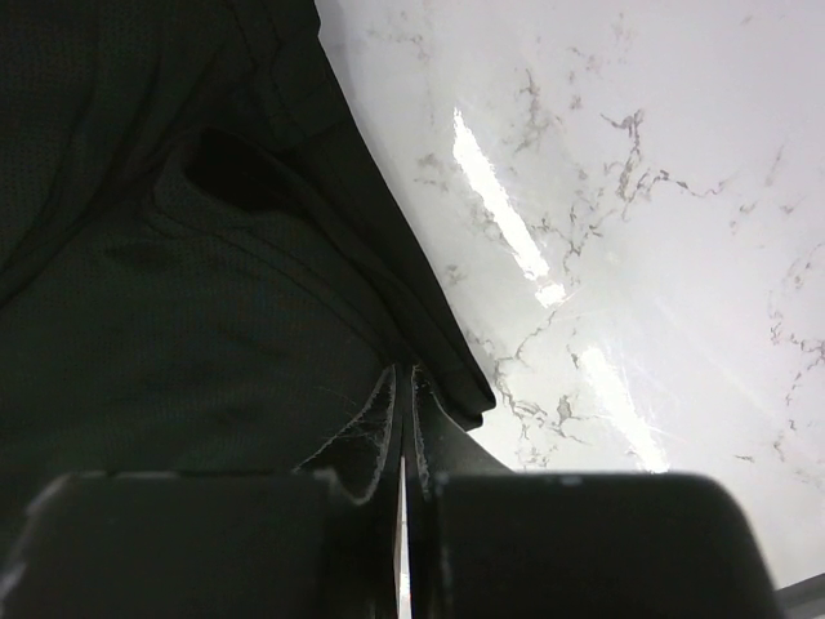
The distance from the camera to the cloth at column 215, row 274 is 14 centimeters.
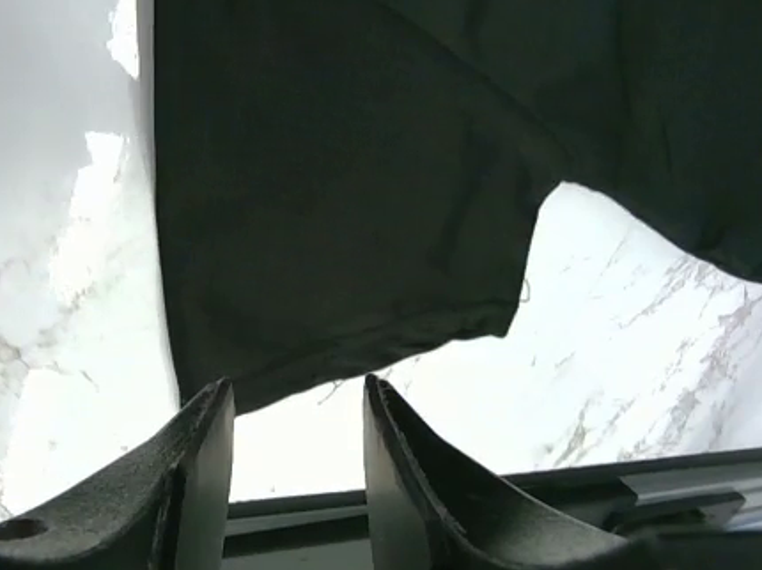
The distance from the camera to the black t-shirt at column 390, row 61 is 20 centimeters.
